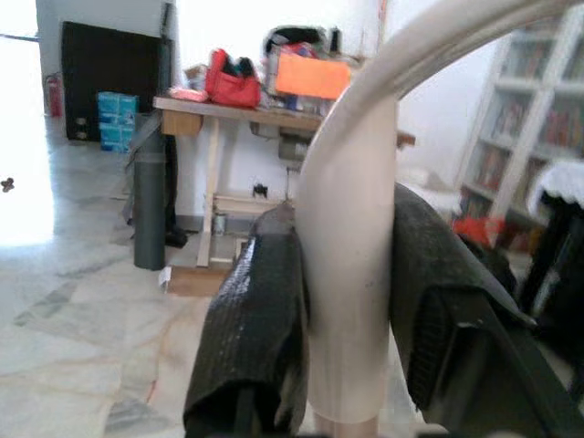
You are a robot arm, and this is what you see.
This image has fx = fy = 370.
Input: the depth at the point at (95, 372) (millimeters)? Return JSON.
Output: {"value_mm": 998}
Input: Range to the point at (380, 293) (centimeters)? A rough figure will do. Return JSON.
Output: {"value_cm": 8}
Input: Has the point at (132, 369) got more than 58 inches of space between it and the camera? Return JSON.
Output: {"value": false}
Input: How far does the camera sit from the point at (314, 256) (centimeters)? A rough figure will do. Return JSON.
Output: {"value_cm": 8}
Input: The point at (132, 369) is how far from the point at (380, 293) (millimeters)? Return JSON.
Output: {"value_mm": 1142}
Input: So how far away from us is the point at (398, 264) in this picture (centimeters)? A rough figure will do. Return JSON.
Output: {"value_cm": 7}
